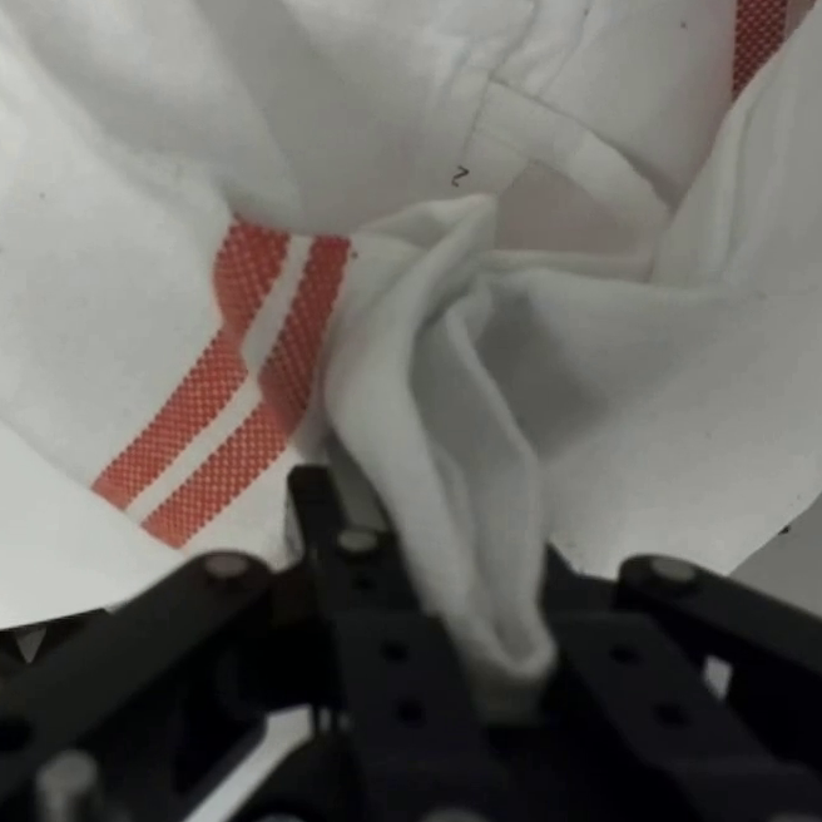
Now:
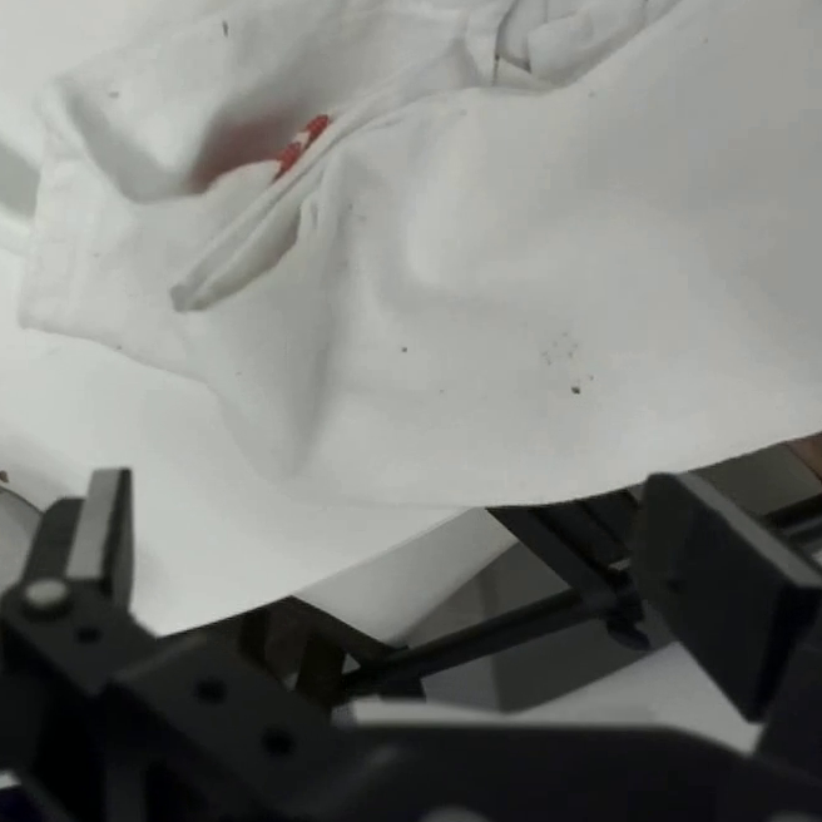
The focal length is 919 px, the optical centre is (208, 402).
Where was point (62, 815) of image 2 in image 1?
on the gripper
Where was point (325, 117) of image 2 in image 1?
moved
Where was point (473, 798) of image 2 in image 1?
on the gripper
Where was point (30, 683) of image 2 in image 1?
on the gripper
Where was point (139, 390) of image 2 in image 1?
out of view
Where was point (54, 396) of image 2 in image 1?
out of view
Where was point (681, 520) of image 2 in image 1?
on the gripper
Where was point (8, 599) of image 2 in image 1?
on the gripper
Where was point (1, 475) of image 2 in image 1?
out of view
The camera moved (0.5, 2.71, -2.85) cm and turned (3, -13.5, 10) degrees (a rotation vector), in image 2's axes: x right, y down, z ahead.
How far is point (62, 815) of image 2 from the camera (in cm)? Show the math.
In image 1: it moves with the camera, so can't triangulate
Estimated depth ~ 10.9 cm
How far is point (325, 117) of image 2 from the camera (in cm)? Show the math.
In image 1: it moved, so can't triangulate
Estimated depth ~ 25.4 cm
